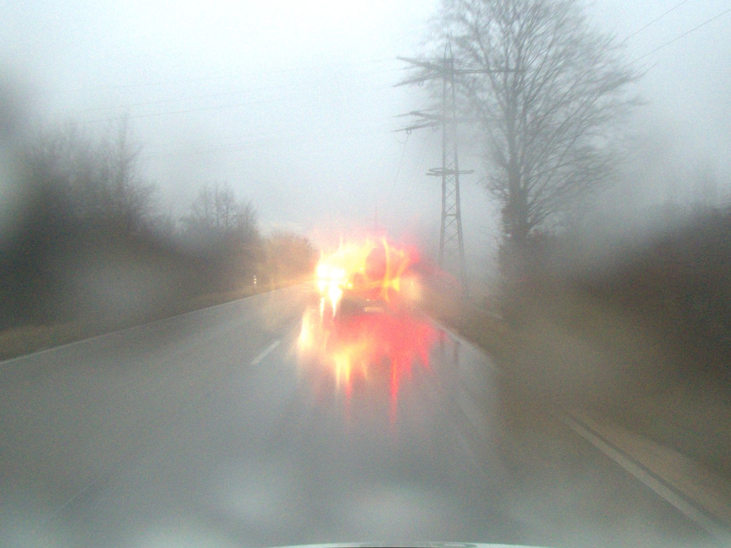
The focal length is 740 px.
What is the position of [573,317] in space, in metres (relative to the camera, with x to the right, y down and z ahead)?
(4.79, 0.95, 16.94)

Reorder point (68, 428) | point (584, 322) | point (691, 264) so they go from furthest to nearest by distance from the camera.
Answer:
point (584, 322), point (691, 264), point (68, 428)

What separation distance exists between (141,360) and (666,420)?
8285 millimetres

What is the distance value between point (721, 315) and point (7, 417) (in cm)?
895

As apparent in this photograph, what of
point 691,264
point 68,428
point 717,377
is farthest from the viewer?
point 691,264

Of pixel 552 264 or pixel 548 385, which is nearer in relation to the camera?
pixel 548 385

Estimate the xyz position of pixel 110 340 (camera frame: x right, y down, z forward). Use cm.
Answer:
(-545, 137, 1590)

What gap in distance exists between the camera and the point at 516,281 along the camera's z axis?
2213 centimetres

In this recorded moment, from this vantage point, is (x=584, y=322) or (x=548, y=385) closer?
(x=548, y=385)

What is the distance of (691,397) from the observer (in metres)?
9.87

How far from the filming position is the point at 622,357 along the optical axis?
12.7 m

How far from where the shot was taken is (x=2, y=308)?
20184 millimetres

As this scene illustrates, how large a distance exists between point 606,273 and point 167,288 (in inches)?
1067

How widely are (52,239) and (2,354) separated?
1218cm

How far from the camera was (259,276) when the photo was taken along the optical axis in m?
44.8

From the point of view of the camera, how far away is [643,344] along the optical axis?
12.7m

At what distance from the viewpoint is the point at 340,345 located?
57.1 ft

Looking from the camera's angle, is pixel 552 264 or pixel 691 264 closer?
pixel 691 264

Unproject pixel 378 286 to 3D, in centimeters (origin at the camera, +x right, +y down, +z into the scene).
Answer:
(33, 29, 1763)

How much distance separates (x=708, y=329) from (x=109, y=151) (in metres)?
27.0

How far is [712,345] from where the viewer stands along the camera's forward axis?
10174mm

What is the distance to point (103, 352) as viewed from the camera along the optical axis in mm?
13300

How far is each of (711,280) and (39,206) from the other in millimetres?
19372
